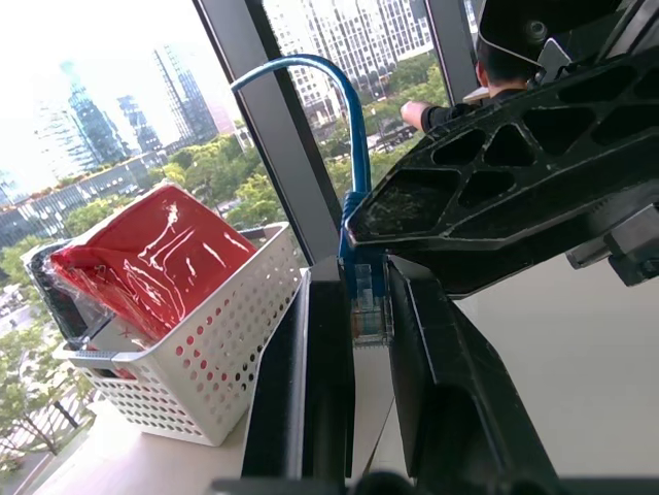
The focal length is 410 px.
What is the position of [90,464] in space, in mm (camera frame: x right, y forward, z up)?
(-252, 421, -227)

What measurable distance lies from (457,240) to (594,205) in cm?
2.6

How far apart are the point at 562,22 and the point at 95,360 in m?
0.47

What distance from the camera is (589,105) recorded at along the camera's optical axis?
0.250ft

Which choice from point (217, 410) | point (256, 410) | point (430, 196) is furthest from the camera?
point (217, 410)

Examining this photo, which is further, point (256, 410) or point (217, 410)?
point (217, 410)

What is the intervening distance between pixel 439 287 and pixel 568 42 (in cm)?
8.9

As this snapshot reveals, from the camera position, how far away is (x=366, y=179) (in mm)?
102

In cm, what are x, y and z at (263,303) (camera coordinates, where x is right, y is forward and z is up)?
(-7.1, 43.5, -5.9)

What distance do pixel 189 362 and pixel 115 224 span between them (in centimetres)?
19.6

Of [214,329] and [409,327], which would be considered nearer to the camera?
[409,327]

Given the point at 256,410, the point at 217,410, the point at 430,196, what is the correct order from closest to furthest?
1. the point at 256,410
2. the point at 430,196
3. the point at 217,410

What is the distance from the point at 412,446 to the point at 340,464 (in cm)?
1.3

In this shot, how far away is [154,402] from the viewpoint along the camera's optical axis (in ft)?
1.27

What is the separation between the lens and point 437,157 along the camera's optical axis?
0.09 m

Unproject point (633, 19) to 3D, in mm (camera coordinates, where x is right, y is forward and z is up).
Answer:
(68, 90, 51)

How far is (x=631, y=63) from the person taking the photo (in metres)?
0.08

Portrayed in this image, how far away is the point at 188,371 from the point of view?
36.7cm

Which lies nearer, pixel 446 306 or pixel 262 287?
pixel 446 306

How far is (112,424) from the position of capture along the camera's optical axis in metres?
0.46

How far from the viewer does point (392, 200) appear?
0.09 metres

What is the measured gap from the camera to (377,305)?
8.6cm

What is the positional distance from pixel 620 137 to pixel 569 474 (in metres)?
0.24
